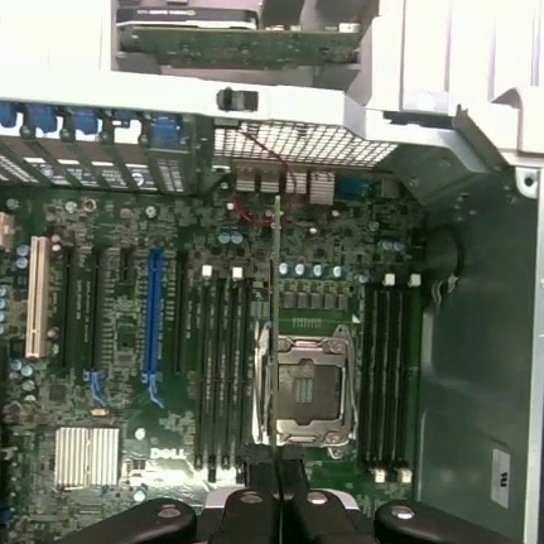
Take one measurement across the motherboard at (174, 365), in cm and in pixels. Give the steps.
Actual span ~ 30.8 cm
Endpoints: (7, 372), (418, 356)
Apparent span = sqrt((418 - 7)**2 + (372 - 356)**2) = 411 px
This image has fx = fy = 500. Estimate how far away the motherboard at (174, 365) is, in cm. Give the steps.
Depth = focal length * actual span / apparent span = 500 * 30.8 / 411 = 37.5 cm
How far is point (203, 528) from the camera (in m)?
0.102
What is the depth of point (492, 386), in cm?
28.2
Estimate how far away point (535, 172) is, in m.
0.242
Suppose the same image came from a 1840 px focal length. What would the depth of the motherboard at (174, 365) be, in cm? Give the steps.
Depth = focal length * actual span / apparent span = 1840 * 30.8 / 411 = 137.9 cm
